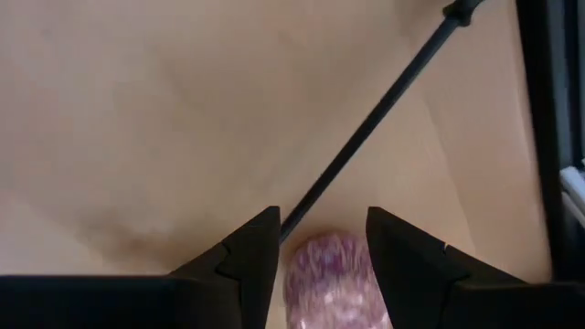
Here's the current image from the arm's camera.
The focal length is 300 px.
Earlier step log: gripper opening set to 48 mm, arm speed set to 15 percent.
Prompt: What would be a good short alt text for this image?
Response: Black gripper fingers around a pinkish object, blurry close-up

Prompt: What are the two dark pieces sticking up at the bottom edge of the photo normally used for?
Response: Gripping and holding objects

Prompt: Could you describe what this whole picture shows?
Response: This is a blurry close-up with two black gripper fingers at the bottom and a pinkish-purple and white object showing between them. A thin black rod runs diagonally across a beige background. A dark vertical bar stands along the right side.

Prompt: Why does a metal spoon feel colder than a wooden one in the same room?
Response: Metal conducts heat away from your hand faster than wood does.

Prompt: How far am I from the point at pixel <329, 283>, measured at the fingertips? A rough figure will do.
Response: Straight-line range from the fingertips to the point at pixel <329, 283>: 5 cm.

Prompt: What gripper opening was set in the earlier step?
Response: 48 mm

